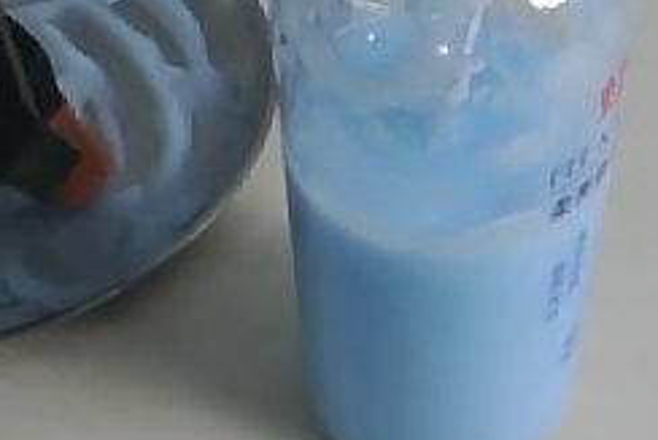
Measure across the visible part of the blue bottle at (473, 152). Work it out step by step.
True span ≈ 8.1 cm
Endpoints: (284, 152), (613, 152)
Span in pixels = 613 - 284 = 329 px
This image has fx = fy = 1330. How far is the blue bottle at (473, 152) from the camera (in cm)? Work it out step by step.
Depth = focal length * true span / span in pixels = 1330 * 8.1 / 329 = 32.7 cm
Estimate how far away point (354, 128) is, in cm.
31.2
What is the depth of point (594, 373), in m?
0.44
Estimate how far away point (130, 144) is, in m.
0.52
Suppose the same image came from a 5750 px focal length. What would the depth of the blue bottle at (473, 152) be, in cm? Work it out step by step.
Depth = focal length * true span / span in pixels = 5750 * 8.1 / 329 = 141.6 cm
